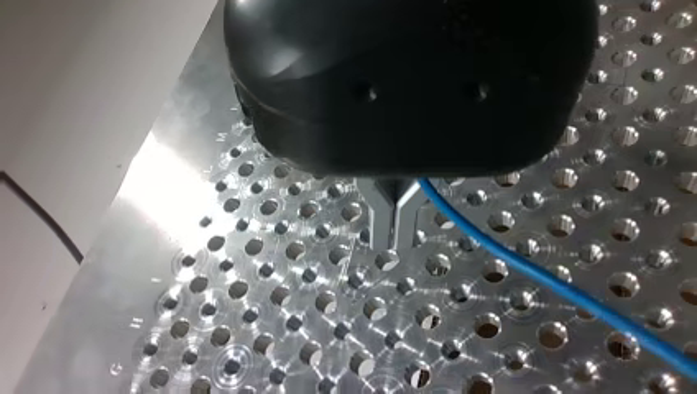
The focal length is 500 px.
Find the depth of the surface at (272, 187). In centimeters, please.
23 centimeters

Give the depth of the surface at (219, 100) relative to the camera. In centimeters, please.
28 centimeters

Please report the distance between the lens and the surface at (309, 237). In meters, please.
0.21 meters

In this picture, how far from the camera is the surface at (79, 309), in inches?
9 inches

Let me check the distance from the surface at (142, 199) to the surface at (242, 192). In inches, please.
2 inches

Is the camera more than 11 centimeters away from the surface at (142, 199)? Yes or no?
Yes

